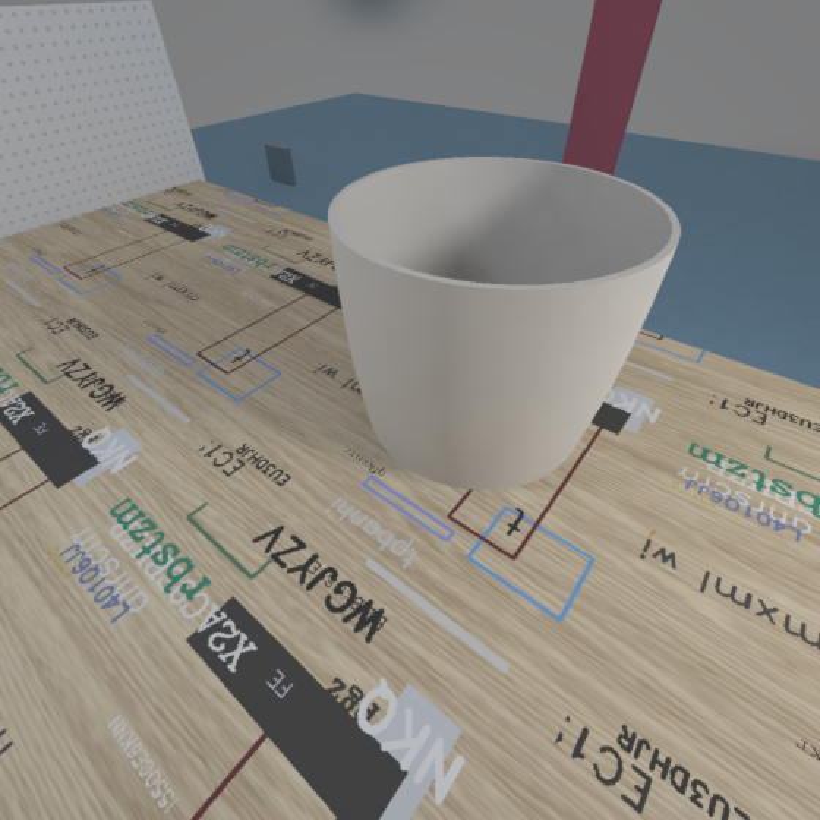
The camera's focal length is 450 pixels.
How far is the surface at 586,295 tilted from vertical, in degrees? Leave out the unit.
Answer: 0
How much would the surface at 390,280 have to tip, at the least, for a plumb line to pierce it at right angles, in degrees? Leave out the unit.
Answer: 90
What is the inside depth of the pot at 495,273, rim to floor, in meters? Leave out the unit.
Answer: 0.184
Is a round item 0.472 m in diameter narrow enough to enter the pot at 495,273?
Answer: No
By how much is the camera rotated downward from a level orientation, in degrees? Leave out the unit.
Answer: 44
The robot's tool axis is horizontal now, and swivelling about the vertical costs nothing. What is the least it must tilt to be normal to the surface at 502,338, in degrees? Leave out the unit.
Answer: 1
